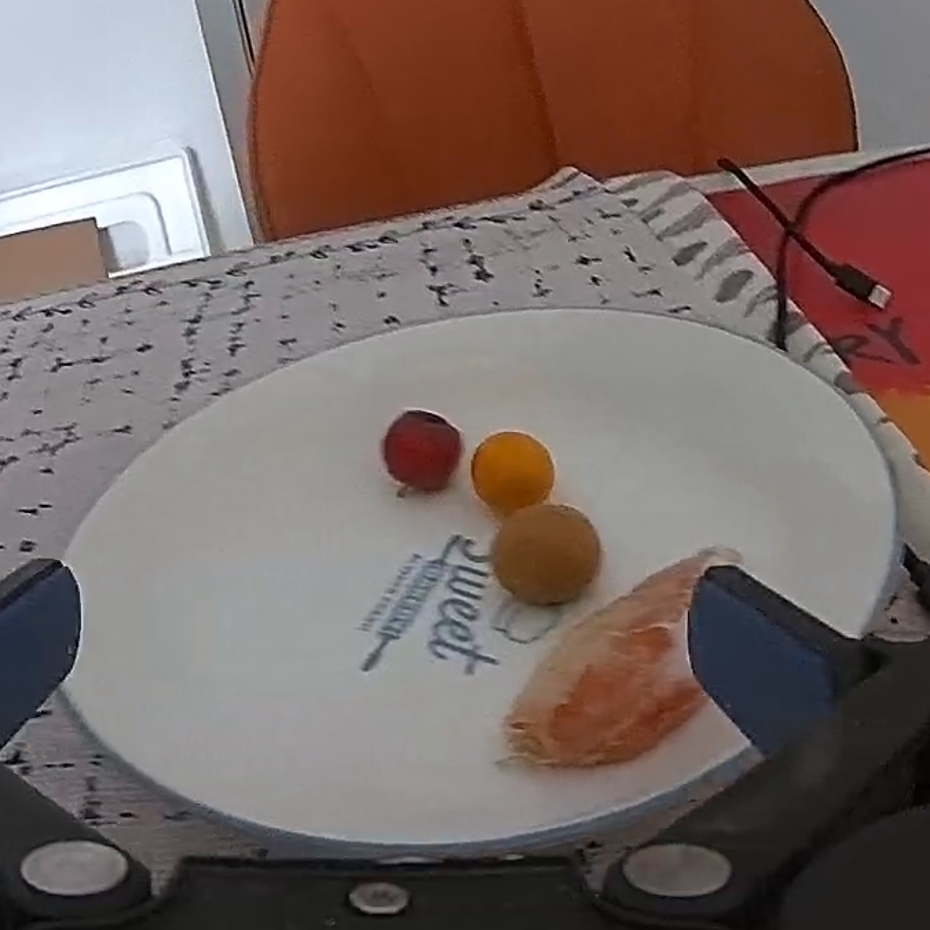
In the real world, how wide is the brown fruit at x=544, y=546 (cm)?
2.6 cm

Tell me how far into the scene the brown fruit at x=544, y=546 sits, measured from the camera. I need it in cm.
24.1 cm

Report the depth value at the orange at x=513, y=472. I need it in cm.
28.0 cm

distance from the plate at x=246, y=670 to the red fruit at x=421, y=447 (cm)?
8.6 cm

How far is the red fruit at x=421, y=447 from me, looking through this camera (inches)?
11.8 in

